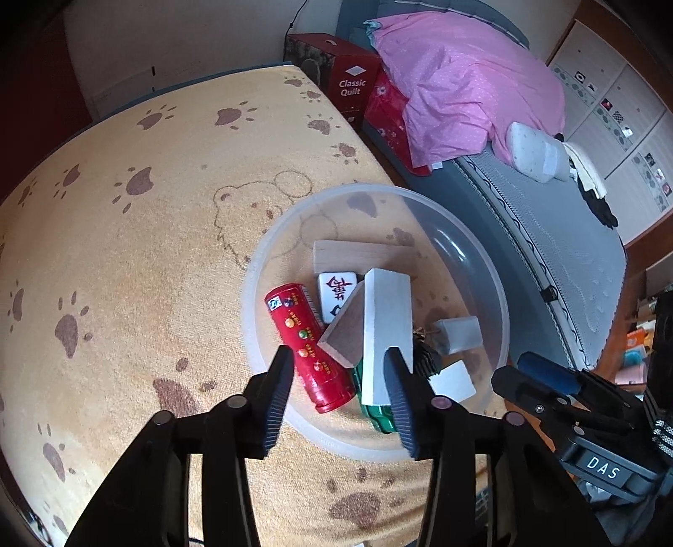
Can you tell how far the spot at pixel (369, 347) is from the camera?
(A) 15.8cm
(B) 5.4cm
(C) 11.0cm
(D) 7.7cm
(A) 15.8cm
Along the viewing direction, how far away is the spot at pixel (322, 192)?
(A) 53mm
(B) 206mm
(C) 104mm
(B) 206mm
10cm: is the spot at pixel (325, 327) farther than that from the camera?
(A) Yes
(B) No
(A) Yes
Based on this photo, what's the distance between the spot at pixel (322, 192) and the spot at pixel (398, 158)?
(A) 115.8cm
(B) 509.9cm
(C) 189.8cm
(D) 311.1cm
(A) 115.8cm
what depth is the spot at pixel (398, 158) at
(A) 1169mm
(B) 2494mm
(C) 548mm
(A) 1169mm
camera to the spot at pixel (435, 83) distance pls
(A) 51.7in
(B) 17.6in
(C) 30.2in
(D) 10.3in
(C) 30.2in
